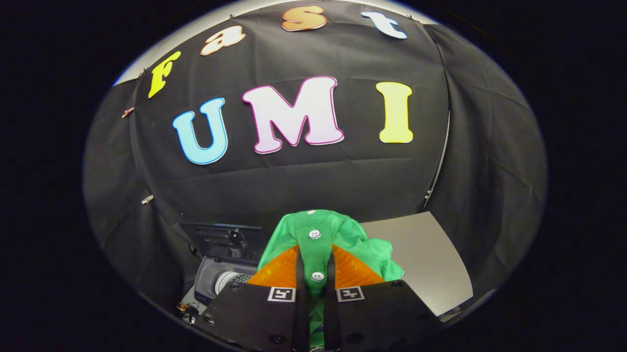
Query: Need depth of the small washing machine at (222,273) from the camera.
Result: About 0.459 metres from the camera.
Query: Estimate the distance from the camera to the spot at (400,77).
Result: I'd say 0.438 metres.
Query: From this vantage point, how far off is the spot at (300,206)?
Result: That's 0.737 metres.
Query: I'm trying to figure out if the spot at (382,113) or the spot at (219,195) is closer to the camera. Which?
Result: It's the spot at (382,113).
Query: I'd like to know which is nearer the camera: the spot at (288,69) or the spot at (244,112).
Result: I'd say the spot at (288,69).
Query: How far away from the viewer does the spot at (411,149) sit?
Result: Its depth is about 0.600 metres.
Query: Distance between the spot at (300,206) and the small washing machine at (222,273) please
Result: Looks like 0.505 metres.
